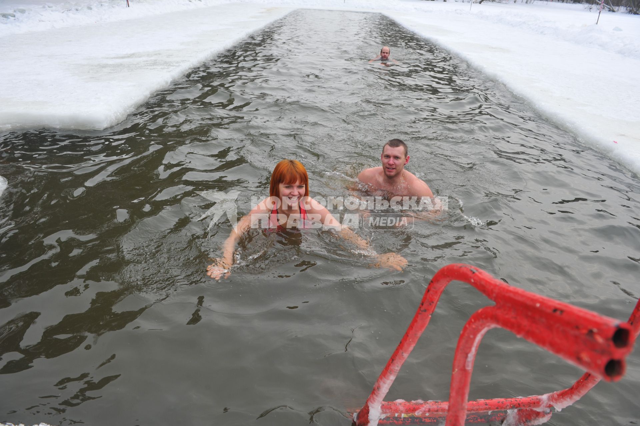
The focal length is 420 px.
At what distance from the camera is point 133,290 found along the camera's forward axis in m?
3.30

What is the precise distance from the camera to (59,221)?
4.05 meters

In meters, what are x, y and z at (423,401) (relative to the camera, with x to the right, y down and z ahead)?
(0.57, 1.03, 2.27)

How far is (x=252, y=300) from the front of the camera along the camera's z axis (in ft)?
10.9

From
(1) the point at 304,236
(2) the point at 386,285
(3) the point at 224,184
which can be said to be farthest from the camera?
(3) the point at 224,184

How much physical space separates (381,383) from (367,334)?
3.69 feet

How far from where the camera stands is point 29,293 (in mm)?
3174

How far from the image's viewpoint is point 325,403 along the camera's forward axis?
98.8 inches

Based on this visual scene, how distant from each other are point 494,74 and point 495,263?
8096 millimetres

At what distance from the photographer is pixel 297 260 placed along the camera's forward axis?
384cm

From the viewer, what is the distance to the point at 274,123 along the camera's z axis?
7145mm

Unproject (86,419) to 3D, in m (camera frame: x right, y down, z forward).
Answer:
(-1.30, 1.15, 2.31)

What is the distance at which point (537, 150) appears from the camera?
21.0 ft

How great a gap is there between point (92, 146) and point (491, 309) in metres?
5.87

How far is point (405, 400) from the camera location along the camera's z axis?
8.41 ft

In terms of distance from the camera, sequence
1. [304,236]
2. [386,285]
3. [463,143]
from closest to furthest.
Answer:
1. [386,285]
2. [304,236]
3. [463,143]

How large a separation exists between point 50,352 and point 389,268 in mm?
2647

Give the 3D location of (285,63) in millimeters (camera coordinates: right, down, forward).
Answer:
(-971, -4214, 11695)

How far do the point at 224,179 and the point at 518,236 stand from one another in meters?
3.44

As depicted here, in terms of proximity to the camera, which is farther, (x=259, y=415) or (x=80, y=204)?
(x=80, y=204)

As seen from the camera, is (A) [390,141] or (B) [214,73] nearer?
(A) [390,141]

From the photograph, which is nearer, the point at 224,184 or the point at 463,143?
the point at 224,184

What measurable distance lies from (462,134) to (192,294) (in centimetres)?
546
